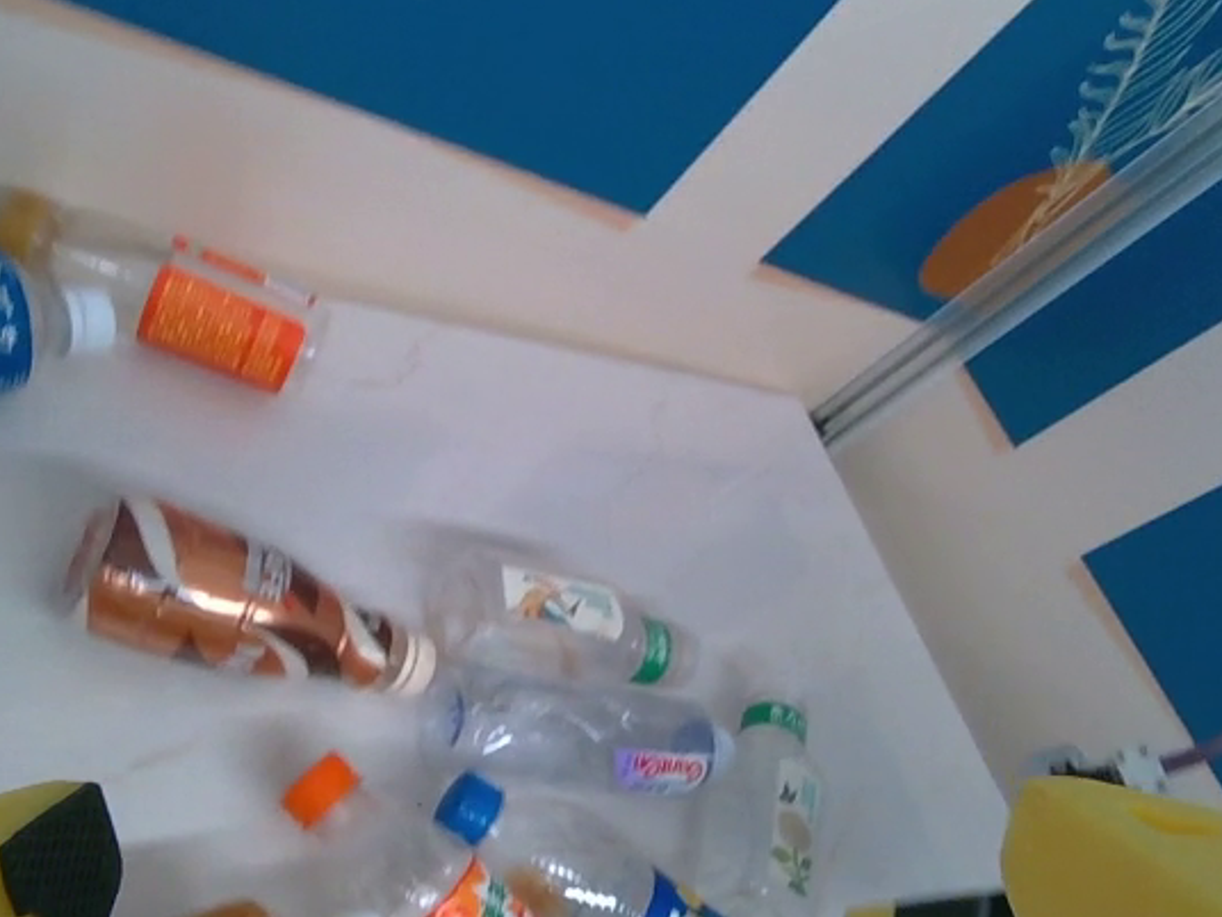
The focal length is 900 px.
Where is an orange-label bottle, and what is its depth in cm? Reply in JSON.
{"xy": [222, 327], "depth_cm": 44.5}
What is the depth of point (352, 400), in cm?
53.7
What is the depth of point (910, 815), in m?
0.64
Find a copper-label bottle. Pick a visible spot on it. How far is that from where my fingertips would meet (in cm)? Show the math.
Where the fingertips would meet: at (556, 825), depth ≈ 9.4 cm
Copper-label bottle: at (222, 605), depth ≈ 35.8 cm
Ahead = object depth - fingertip depth = 35.8 - 9.4 = 26.4 cm
Right of the fingertips ≈ -12.9 cm
Down from the fingertips ≈ 1.1 cm
Total distance = √(ahead² + right² + down²) = √(26.4² + (-12.9)² + 1.1²) = 29.4 cm
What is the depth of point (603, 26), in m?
0.47
